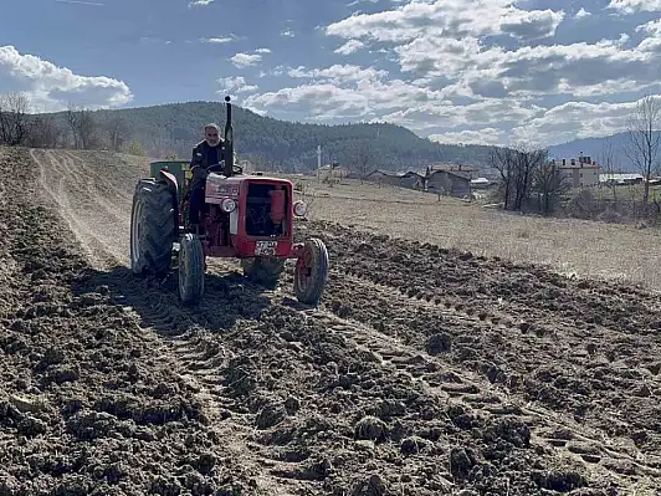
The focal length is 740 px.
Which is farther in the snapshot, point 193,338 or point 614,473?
point 193,338

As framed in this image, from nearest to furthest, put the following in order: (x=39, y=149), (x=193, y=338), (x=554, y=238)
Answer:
(x=193, y=338), (x=554, y=238), (x=39, y=149)

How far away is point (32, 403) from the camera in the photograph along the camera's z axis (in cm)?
497

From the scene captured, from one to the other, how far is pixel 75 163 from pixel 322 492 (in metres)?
36.2

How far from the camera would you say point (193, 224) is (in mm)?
9603

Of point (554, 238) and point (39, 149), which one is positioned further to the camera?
point (39, 149)

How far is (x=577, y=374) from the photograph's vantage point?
6427mm

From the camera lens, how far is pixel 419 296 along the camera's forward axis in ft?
31.8

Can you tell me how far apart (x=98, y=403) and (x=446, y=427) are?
7.95 ft

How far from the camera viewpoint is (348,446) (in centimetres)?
475

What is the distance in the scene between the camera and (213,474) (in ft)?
14.2

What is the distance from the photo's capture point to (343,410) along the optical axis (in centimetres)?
535

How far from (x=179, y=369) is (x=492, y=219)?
29008 mm

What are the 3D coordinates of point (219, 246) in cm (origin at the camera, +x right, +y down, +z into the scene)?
(-139, -2, 919)

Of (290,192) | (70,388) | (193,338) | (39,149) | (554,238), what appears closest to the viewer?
(70,388)

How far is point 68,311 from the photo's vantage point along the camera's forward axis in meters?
7.66

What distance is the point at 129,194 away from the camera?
2543 cm

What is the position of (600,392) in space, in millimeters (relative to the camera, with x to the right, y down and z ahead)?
(2175, 1161, 6014)

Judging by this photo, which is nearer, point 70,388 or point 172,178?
point 70,388

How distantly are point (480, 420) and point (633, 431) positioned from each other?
3.59 feet

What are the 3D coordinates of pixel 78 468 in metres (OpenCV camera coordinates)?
(-1.45, 1.27, 4.22)

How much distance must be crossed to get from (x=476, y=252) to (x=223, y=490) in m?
12.0

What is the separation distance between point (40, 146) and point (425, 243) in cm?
5223
